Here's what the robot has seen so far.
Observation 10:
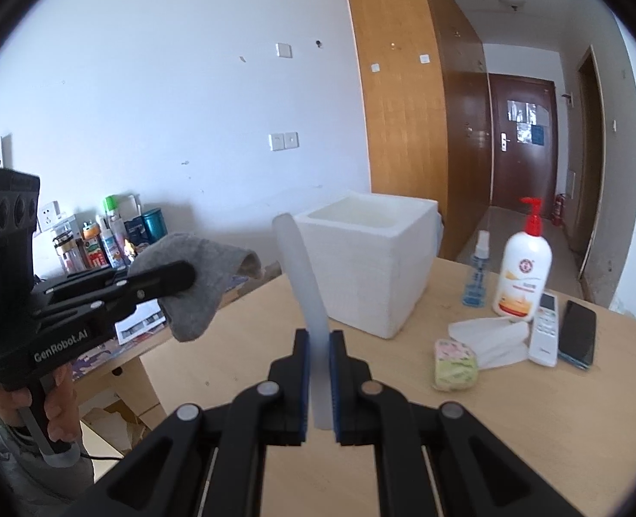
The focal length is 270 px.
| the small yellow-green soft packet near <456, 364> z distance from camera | 27.4 cm |
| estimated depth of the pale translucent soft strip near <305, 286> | 12.2 cm |
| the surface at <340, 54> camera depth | 134.5 cm |
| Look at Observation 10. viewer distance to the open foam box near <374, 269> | 32.1 cm |
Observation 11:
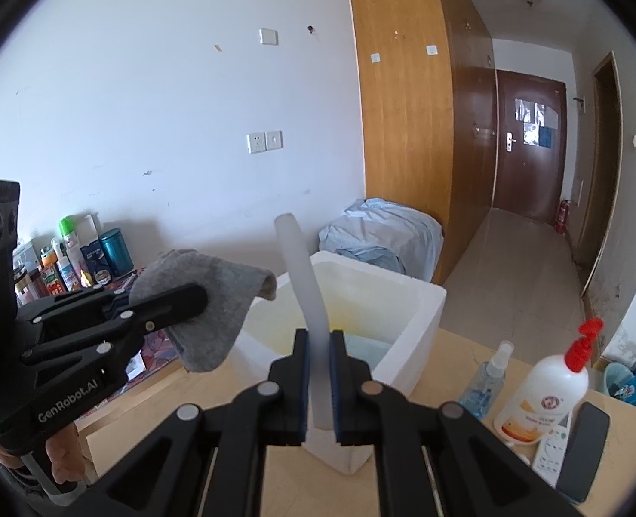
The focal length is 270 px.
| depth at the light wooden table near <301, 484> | 21.7 cm |
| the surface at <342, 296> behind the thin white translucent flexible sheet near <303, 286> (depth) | 21.7 cm |
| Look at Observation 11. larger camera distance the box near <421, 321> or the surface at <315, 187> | the surface at <315, 187> |
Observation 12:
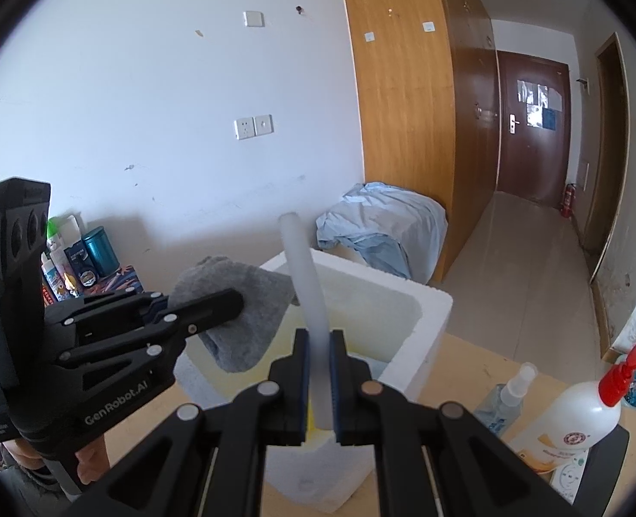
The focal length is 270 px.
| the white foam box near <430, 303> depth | 18.6 cm |
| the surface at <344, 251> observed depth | 132.8 cm |
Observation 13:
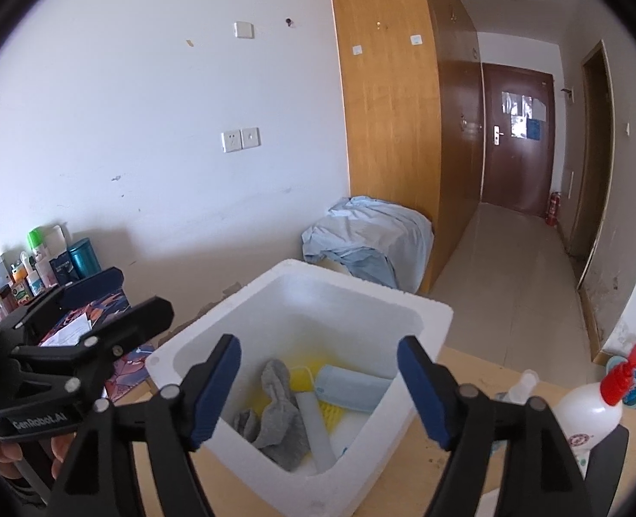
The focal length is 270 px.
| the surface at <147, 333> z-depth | 10.7 cm |
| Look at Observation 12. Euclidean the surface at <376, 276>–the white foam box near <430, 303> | 5.5 cm |
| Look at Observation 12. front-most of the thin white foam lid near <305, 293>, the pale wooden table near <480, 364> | the thin white foam lid |
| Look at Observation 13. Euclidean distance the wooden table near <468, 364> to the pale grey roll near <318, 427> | 22.9 cm |
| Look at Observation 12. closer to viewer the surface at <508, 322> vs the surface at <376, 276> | the surface at <376, 276> |
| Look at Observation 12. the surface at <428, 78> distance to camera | 103.6 cm |
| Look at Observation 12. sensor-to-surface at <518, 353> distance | 101.2 cm |
